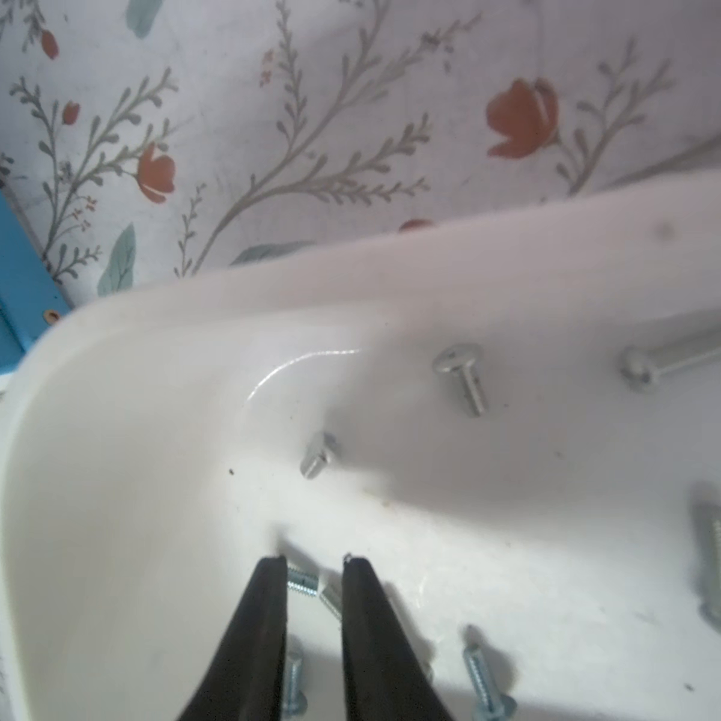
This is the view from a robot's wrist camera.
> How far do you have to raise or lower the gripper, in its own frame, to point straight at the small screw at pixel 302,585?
Down 2.7 centimetres.
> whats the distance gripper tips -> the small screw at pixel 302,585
3.2 centimetres.
